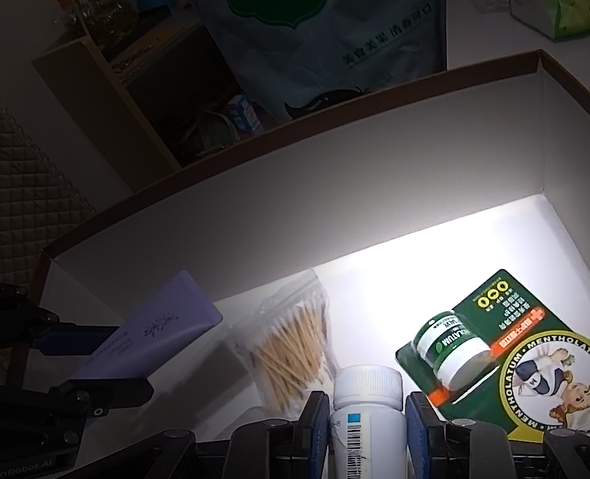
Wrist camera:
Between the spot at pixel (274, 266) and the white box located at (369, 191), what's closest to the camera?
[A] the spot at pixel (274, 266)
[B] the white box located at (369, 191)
B
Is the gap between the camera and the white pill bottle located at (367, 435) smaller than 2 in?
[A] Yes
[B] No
B
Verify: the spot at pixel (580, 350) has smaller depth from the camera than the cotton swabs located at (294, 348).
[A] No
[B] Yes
B
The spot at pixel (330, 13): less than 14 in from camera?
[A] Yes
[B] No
A
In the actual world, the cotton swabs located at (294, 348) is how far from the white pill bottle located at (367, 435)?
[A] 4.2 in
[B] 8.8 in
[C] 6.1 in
C
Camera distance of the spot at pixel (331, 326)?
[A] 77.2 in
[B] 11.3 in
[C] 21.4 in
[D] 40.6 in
B
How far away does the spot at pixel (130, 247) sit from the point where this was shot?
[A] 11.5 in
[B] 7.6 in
A
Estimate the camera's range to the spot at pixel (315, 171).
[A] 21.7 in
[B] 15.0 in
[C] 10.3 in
C
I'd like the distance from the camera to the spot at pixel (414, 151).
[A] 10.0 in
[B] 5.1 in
A
